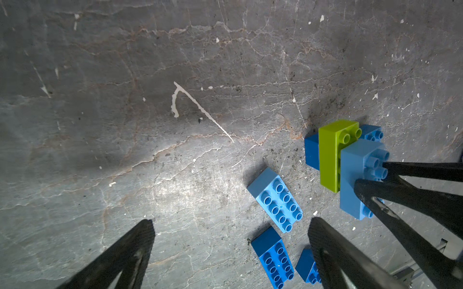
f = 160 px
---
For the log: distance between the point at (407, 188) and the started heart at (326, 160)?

6.1cm

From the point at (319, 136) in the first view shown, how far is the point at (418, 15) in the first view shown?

22.4cm

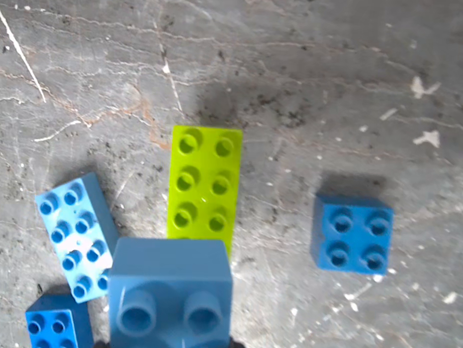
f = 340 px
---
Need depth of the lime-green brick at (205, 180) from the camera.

15.5cm

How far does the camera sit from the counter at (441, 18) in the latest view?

18.0cm

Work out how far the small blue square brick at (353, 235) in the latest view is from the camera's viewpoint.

17.8cm

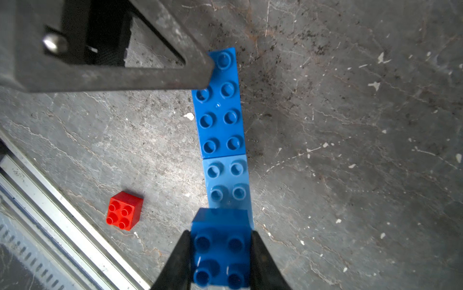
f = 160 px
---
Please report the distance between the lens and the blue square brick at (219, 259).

8.5cm

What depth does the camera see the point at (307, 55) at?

16.9cm

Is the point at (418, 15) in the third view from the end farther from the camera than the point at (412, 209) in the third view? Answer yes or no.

yes

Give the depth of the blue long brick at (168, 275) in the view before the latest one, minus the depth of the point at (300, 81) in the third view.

-9.0cm

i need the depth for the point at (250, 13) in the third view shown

16.9cm

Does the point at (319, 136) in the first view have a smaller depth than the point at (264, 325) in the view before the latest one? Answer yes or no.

yes

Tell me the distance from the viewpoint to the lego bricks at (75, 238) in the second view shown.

18.0cm

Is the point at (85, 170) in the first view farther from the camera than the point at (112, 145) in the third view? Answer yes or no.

no

